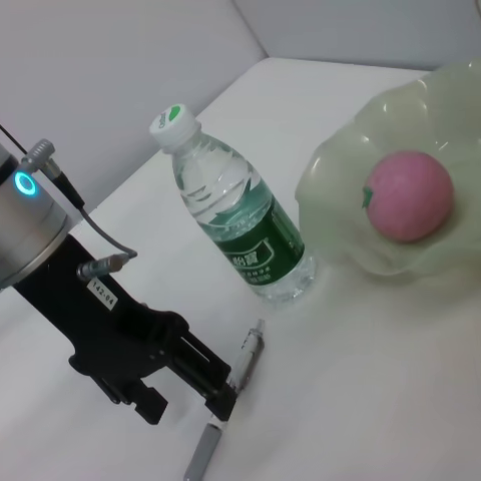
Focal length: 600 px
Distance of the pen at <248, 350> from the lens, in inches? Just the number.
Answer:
18.3
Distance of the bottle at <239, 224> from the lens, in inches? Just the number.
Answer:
17.4
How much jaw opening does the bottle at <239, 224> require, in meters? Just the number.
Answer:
0.058
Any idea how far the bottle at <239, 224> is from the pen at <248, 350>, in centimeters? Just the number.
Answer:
9.8
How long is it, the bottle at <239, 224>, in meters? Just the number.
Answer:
0.179
